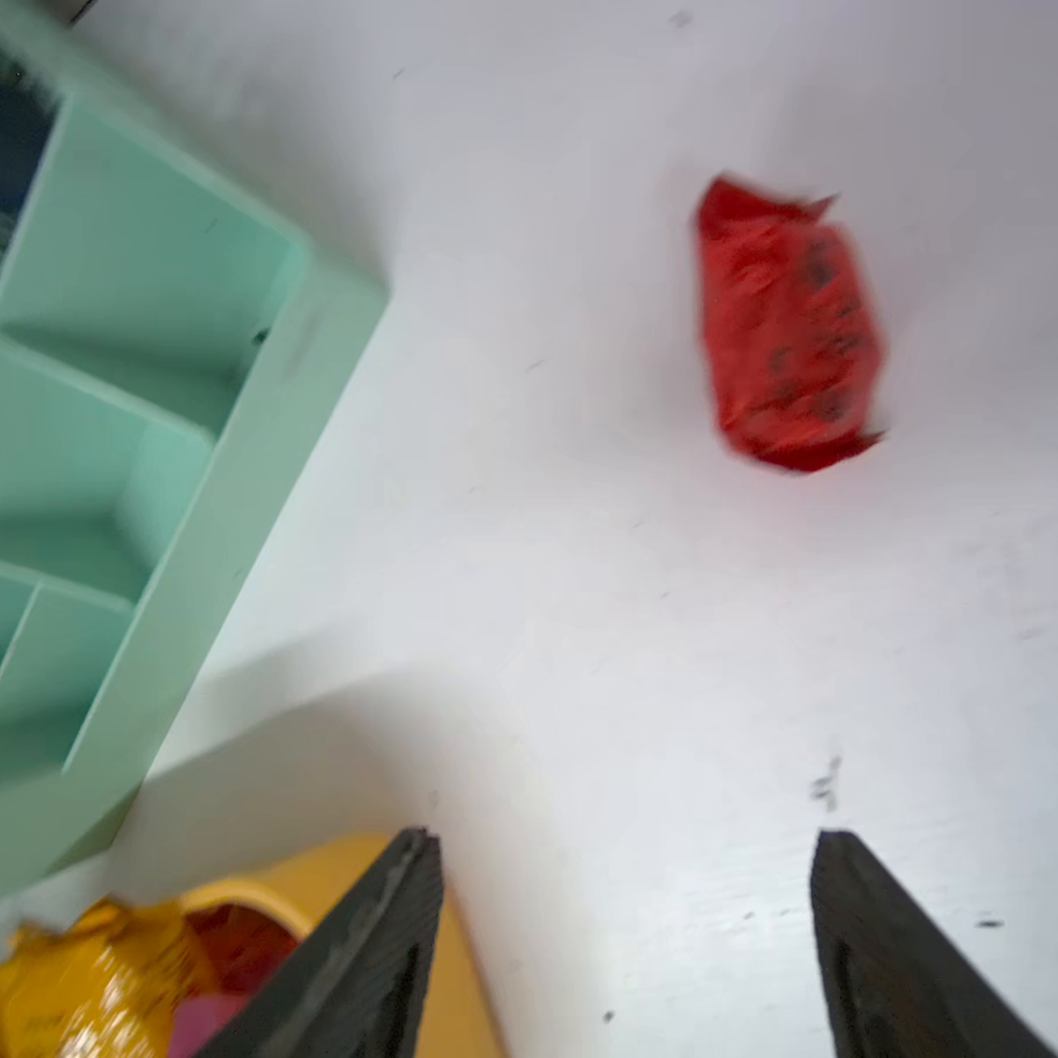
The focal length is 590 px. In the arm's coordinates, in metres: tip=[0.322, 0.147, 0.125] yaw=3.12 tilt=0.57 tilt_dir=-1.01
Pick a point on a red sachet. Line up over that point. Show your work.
Red sachet: pixel (788, 317)
Where the gripper would land: (725, 685)
Offset right in the image ≈ 0.022 m
Offset up in the image ≈ 0.106 m
Image right, in the arm's axes = (cos(yaw), sin(yaw)) = (cos(3.12), sin(3.12)) = (-1.000, 0.022)
Image up, in the arm's axes = (-sin(yaw), cos(yaw)) = (-0.022, -1.000)
Move = offset right × image right + offset up × image up = 0.022 × (-1.000, 0.022) + 0.106 × (-0.022, -1.000) = (-0.024, -0.106) m
Goal = tip + move = (0.322, 0.147) + (-0.024, -0.106) = (0.298, 0.041) m
Length of the move = √((-0.024)² + (-0.106)²) = 0.109 m
Already lined up (within 0.02 m)? 0.109 ≥ 0.02, so no
